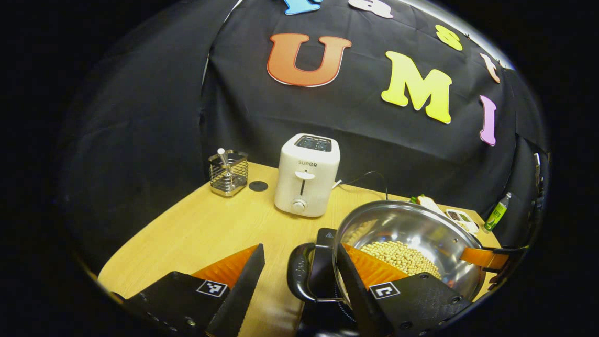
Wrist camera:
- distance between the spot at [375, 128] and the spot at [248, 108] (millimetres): 491
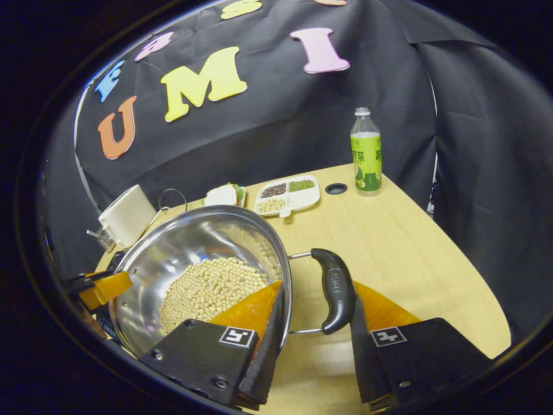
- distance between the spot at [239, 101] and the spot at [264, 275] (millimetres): 627
